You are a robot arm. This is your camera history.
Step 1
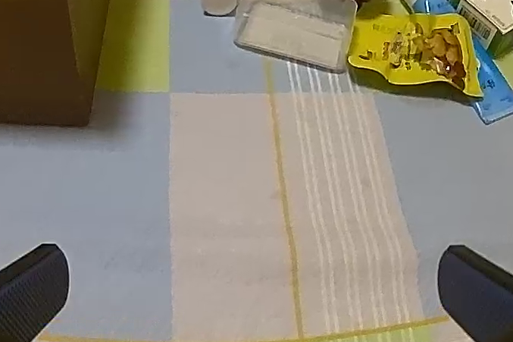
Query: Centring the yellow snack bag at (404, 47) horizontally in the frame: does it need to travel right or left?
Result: Left.
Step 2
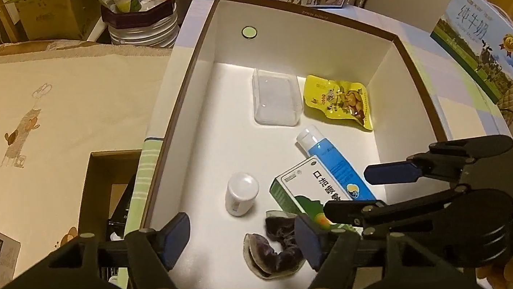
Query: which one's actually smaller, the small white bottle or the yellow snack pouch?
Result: The small white bottle.
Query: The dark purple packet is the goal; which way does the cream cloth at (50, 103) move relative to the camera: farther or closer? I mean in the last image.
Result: Closer.
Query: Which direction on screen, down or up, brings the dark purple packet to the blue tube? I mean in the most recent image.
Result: Up.
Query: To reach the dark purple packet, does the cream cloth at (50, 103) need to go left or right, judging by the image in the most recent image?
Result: Right.
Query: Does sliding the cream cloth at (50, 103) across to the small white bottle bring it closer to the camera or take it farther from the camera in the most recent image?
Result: Closer.
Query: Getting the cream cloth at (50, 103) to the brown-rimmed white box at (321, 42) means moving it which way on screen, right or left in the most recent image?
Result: Right.
